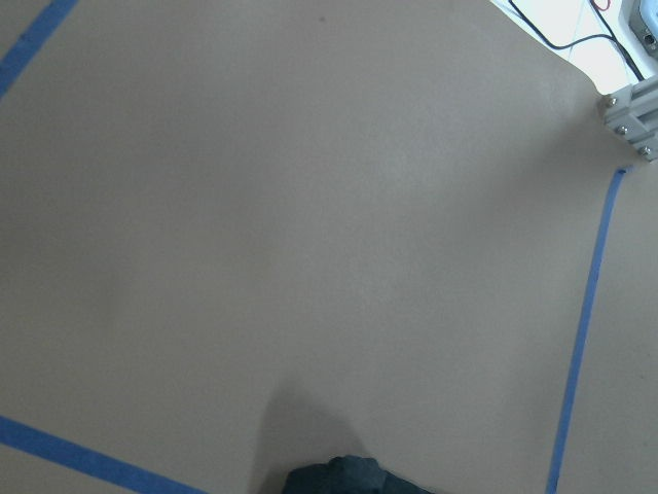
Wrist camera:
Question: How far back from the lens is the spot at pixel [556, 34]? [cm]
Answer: 58.8 centimetres

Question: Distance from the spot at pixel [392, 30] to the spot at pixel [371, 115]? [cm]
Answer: 7.1 centimetres

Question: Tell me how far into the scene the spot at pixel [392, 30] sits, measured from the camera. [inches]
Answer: 13.3 inches

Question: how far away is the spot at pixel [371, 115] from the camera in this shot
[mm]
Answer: 318 millimetres

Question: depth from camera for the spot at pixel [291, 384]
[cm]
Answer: 26.4 centimetres

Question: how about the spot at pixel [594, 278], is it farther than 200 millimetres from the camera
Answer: yes

